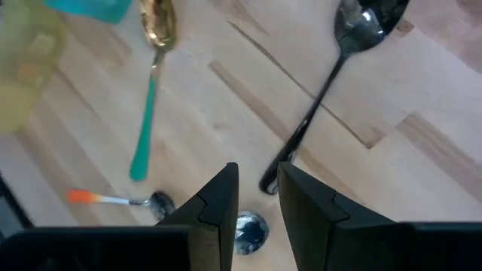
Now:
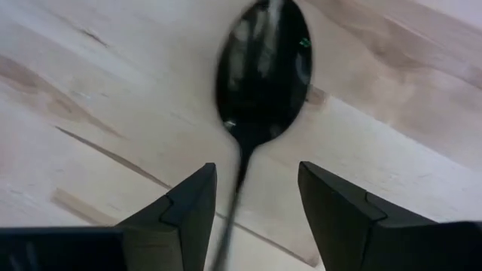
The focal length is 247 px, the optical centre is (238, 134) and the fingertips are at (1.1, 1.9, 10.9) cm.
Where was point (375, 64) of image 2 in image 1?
[457, 9]
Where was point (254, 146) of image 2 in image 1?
[349, 54]
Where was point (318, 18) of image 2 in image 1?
out of view
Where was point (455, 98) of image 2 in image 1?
out of view
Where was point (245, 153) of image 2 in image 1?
[341, 58]
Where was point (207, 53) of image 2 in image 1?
out of view
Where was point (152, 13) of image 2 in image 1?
out of view
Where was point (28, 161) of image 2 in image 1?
[204, 40]
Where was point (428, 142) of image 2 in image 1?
out of view
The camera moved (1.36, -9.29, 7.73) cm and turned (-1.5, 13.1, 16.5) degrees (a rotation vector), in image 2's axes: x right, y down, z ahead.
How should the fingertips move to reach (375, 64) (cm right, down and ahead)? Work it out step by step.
In image 1: (457, 9)
Lens distortion: small
Without the rotation = (457, 9) rotated by (1.5, -13.1, -16.5) degrees = (338, -24)
Shift in y = -24 - 64 = -88 px
Pixels from centre = -24 - 134 = -158 px
Depth = (focal length × move down - pixels from centre × move ahead) / shift = (247 × (-9.29) - (-158) × 7.73) / (-88) = (-2294.63 - (-1221.34)) / (-88) = -1073.29 / (-88) = 12.2 cm
Right of the camera = (x - centre x) × depth / focal length = (375 - 238) × 12.2 / 247 = 6.8 cm
Down from the camera = (y - centre y) × depth / focal length = (64 - 134) × 12.2 / 247 = -3.5 cm
Offset = (right, down, depth) - fingertips = (6.8, -3.5, 12.2) - (1.1, 1.9, 10.9) = (5.7, -5.4, 1.3) cm
Would closing now pinch that exact spot? no
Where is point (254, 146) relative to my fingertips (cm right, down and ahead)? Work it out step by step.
In image 1: (349, 54)
Lens distortion: small
Without the rotation = (349, 54) rotated by (1.5, -13.1, -16.5) degrees = (262, 33)
Shift in y = 33 - 146 = -113 px
Pixels from centre = 33 - 134 = -101 px
Depth = (focal length × move down - pixels from centre × move ahead) / shift = (247 × (-9.29) - (-101) × 7.73) / (-113) = (-2294.63 - (-780.73)) / (-113) = -1513.9 / (-113) = 13.4 cm
Right of the camera = (x - centre x) × depth / focal length = (254 - 238) × 13.4 / 247 = 0.9 cm
Down from the camera = (y - centre y) × depth / focal length = (146 - 134) × 13.4 / 247 = 0.7 cm
Offset = (right, down, depth) - fingertips = (0.9, 0.7, 13.4) - (1.1, 1.9, 10.9) = (-0.2, -1.2, 2.5) cm
Would closing now pinch that exact spot? no
